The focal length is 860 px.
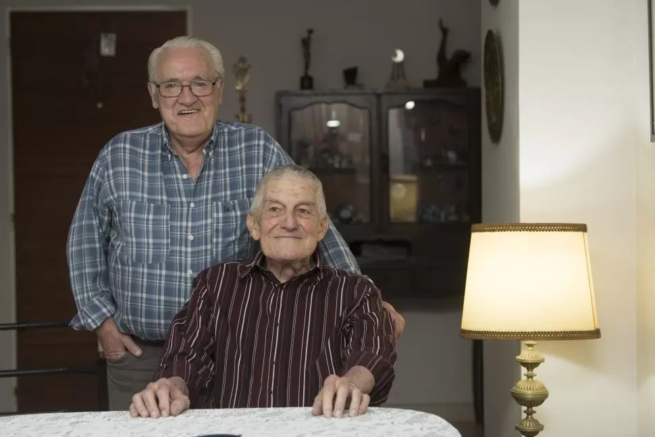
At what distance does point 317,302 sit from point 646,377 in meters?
1.11

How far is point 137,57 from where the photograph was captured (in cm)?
518

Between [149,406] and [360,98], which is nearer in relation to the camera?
[149,406]

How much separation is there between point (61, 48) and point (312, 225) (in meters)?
3.60

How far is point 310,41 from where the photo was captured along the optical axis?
521 cm

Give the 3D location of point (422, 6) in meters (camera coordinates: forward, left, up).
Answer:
(5.21, -0.57, 1.28)

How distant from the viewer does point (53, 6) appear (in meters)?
5.17

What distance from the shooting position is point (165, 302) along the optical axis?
2.21 m

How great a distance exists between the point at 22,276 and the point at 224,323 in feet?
11.5

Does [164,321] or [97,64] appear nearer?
[164,321]

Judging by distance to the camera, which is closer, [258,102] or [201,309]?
[201,309]

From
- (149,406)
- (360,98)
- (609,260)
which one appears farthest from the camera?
(360,98)

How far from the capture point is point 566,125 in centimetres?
262

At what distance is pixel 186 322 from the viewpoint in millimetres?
2047

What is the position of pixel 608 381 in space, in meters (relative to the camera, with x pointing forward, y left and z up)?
(2.63, -0.86, -0.50)

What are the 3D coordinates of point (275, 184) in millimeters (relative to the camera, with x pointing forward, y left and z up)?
(2088, 125, 82)

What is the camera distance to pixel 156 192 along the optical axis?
226 cm

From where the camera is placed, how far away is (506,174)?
3.05 metres

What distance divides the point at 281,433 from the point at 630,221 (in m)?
1.55

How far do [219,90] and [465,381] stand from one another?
134 inches

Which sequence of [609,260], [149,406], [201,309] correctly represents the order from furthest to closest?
[609,260] → [201,309] → [149,406]

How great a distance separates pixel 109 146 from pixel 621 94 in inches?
59.3

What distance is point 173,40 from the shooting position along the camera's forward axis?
2.25 metres
